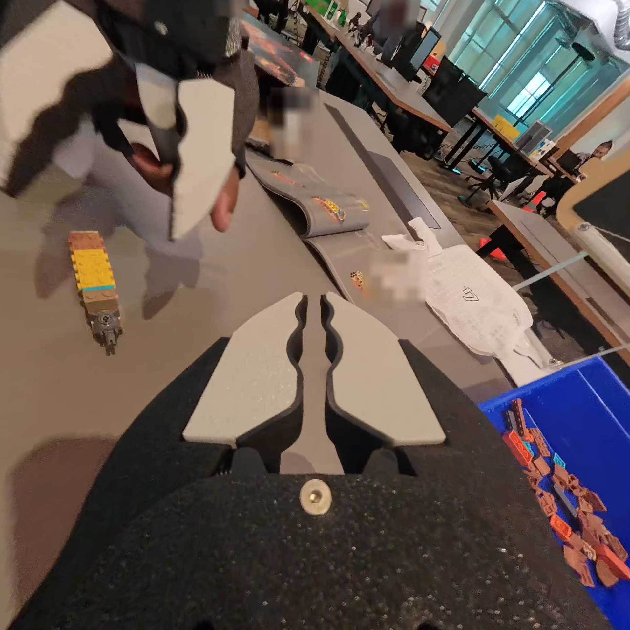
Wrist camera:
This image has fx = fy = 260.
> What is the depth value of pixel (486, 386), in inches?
14 in
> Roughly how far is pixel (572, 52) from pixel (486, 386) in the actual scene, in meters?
8.00 m
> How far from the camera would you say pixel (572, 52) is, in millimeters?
4826 mm
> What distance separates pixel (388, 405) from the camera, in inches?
3 in
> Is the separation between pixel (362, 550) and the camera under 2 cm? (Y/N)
N
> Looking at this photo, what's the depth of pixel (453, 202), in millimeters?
3549 mm
